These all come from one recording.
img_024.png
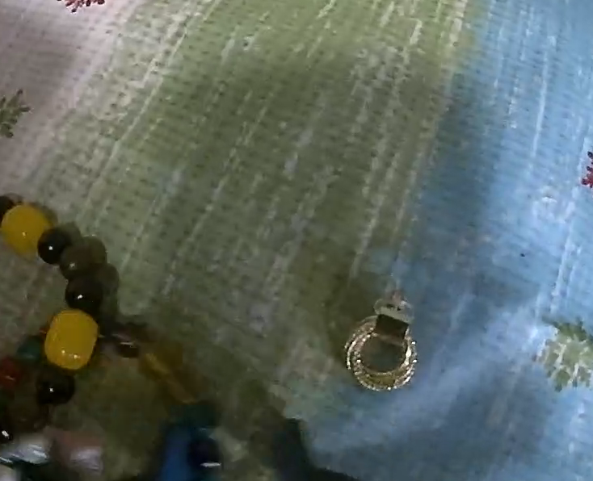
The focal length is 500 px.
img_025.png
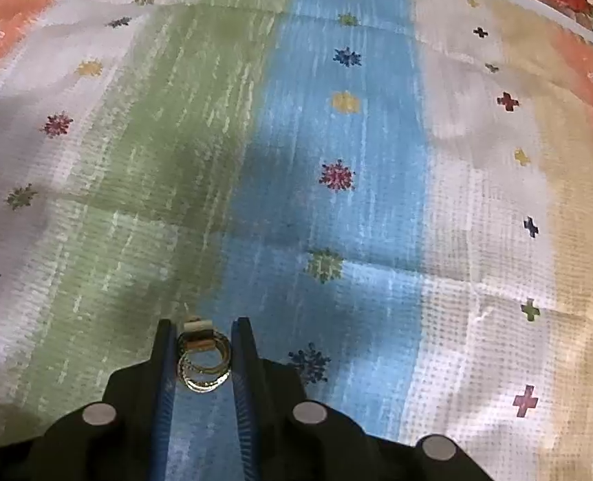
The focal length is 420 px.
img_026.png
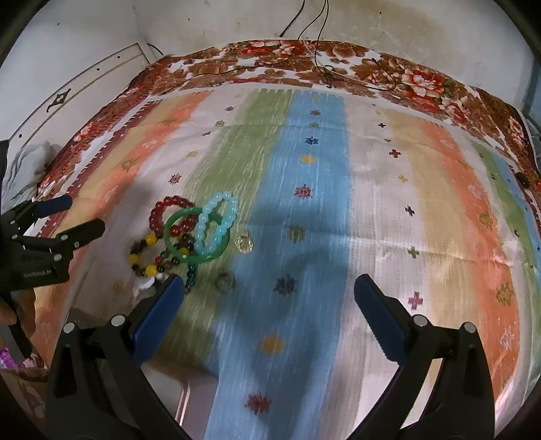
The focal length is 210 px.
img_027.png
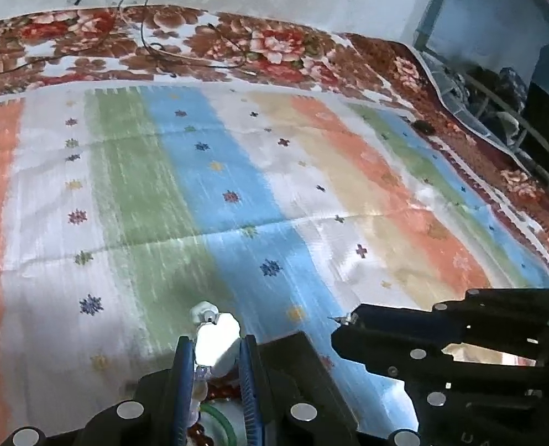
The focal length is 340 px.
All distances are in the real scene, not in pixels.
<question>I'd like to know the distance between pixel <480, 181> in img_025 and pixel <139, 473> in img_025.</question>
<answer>Measured in 3D, the distance from pixel <480, 181> in img_025 to pixel <139, 473> in img_025 is 277 millimetres.</answer>
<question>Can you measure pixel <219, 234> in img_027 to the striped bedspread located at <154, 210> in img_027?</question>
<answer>Between pixel <219, 234> in img_027 and the striped bedspread located at <154, 210> in img_027, the distance is 82 millimetres.</answer>
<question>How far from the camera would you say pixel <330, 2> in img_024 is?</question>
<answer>From the lens, pixel <330, 2> in img_024 is about 161 millimetres away.</answer>
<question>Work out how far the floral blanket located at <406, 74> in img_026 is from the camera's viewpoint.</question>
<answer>The floral blanket located at <406, 74> in img_026 has a depth from the camera of 484 millimetres.</answer>
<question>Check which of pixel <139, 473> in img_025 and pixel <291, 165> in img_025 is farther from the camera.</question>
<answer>Measured from the camera, the farther of pixel <139, 473> in img_025 and pixel <291, 165> in img_025 is pixel <291, 165> in img_025.</answer>
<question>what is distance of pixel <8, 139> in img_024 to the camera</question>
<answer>From where the picture was taken, pixel <8, 139> in img_024 is about 136 millimetres away.</answer>
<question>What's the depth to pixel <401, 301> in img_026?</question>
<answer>Relative to the camera, pixel <401, 301> in img_026 sits at a depth of 171 millimetres.</answer>
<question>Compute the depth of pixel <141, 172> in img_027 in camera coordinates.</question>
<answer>Pixel <141, 172> in img_027 sits 421 millimetres from the camera.</answer>
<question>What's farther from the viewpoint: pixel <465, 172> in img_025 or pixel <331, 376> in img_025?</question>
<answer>Between pixel <465, 172> in img_025 and pixel <331, 376> in img_025, the greater distance from the camera belongs to pixel <465, 172> in img_025.</answer>
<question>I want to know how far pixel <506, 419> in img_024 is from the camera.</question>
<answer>The distance between the lens and pixel <506, 419> in img_024 is 115 millimetres.</answer>
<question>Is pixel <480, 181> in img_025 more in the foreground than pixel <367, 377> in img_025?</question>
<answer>No</answer>
